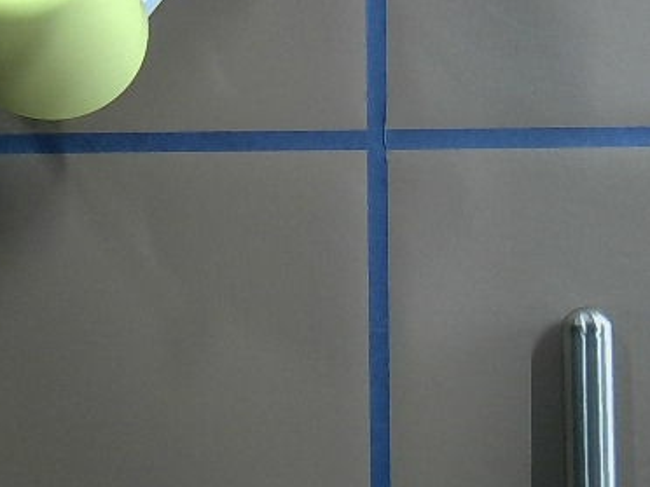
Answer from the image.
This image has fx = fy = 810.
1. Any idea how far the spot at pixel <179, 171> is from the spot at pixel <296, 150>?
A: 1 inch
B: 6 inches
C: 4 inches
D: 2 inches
D
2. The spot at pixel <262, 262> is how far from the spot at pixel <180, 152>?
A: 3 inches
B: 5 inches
A
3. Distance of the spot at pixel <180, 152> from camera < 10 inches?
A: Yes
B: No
B
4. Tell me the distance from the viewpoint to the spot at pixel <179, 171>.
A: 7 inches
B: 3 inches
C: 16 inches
C
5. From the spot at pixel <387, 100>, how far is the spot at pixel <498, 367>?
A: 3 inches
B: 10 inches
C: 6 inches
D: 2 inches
C
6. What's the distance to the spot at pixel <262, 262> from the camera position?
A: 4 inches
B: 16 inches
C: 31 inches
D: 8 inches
B
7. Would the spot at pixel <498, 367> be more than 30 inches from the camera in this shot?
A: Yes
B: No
B
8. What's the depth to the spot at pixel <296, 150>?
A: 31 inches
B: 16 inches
B
